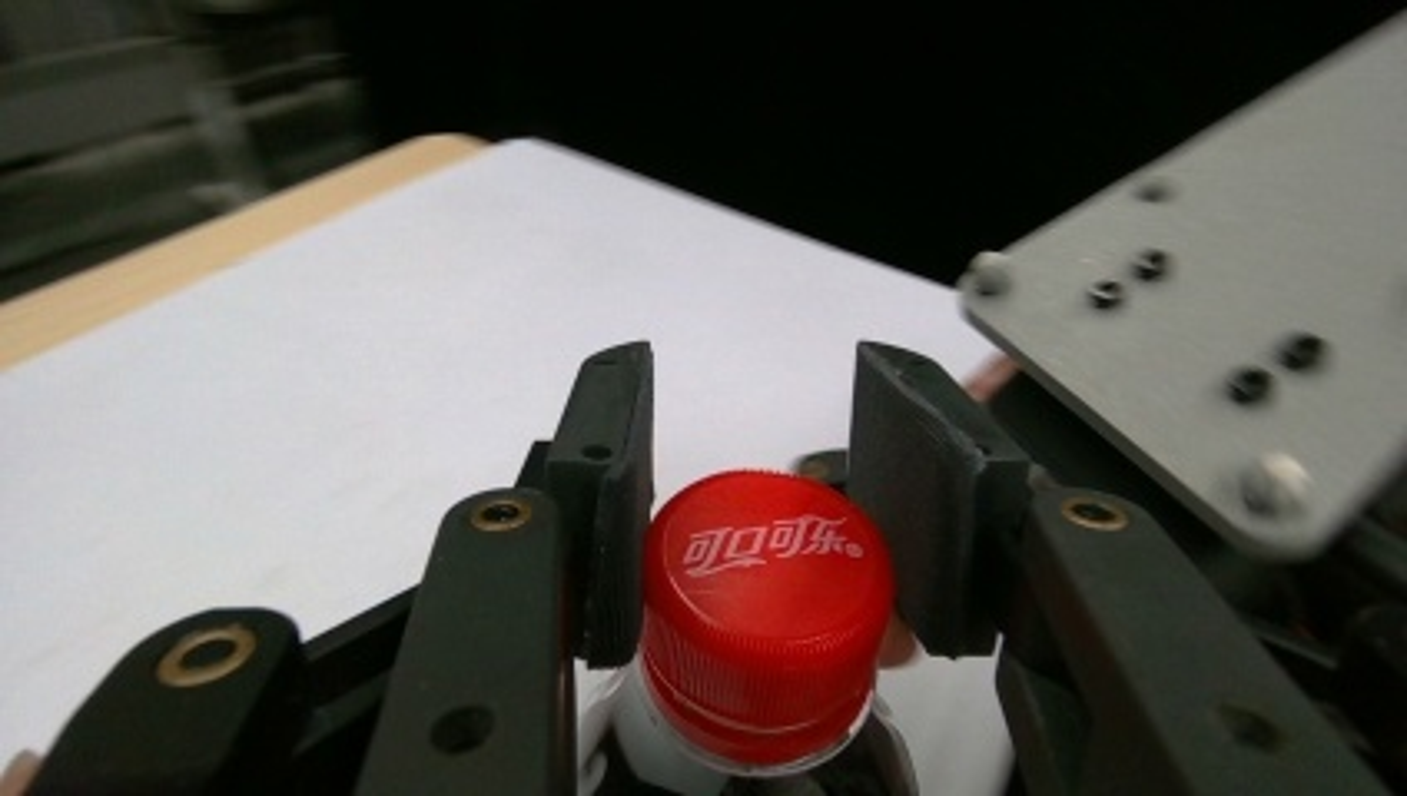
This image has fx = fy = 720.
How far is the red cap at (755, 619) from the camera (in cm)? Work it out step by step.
Real size ≈ 2.9 cm
Edge pixels: (646, 616), (885, 624)
Apparent size = √((885 − 646)² + (624 − 616)²) = 239 px
Distance = focal length × real size / apparent size = 720 × 2.9 / 239 = 8.7 cm
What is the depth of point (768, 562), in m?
0.094
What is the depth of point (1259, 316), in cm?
8.5
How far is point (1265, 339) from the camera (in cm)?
8.3
